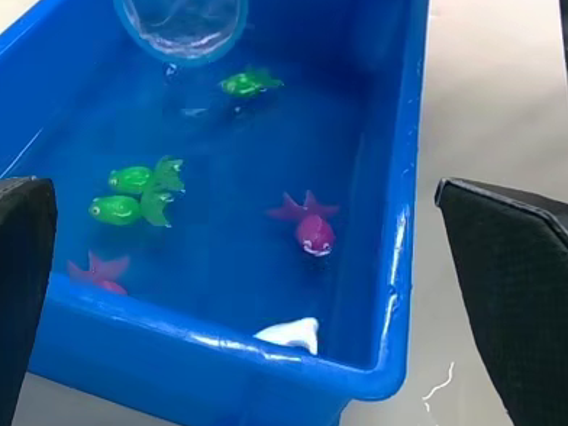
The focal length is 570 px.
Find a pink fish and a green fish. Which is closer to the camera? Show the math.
Pink fish: pixel (313, 231), depth ~ 25.5 cm
Green fish: pixel (252, 83), depth ~ 33.9 cm
Depths: 25.5 < 33.9
Answer: pink fish
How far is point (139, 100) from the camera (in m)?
0.322
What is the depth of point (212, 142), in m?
0.302
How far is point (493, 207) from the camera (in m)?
0.082
